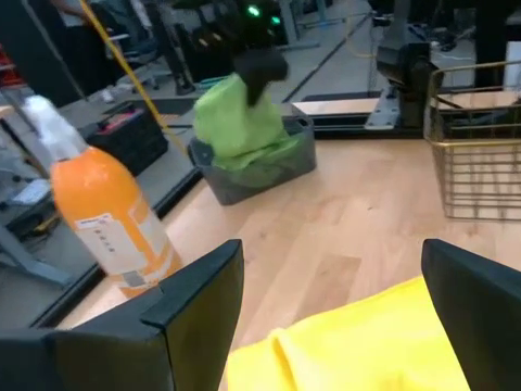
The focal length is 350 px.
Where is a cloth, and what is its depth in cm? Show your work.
Pixel: (240, 129)
Endpoints: (213, 149), (274, 106)
Apparent size = sqrt((274 - 213)^2 + (149 - 106)^2) = 75 px
True size ≈ 11.5 cm
Distance from the camera = focal length * true size / apparent size = 350 * 11.5 / 75 = 53.7 cm
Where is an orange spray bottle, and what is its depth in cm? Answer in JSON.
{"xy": [103, 206], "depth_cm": 37.7}
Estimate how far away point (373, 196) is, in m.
0.513
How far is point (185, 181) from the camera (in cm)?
64.6
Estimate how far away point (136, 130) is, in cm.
277.9
